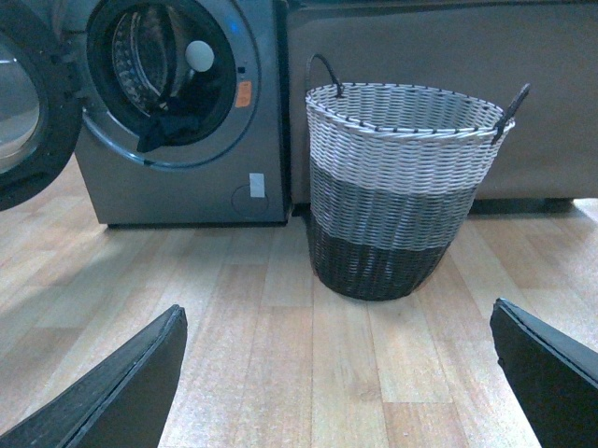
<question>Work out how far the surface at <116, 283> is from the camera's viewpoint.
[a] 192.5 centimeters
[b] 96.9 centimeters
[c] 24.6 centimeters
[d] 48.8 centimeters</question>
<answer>b</answer>
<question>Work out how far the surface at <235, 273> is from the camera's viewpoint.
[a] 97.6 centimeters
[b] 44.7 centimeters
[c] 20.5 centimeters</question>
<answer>a</answer>
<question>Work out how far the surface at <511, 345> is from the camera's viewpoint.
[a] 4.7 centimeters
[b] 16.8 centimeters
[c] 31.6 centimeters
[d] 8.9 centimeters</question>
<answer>d</answer>
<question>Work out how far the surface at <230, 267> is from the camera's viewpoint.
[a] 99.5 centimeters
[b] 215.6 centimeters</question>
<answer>a</answer>
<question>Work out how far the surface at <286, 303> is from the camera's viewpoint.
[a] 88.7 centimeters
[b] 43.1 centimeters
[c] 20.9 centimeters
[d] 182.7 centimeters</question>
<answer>a</answer>
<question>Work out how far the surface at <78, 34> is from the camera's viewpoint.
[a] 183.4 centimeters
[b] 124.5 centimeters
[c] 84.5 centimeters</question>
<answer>c</answer>
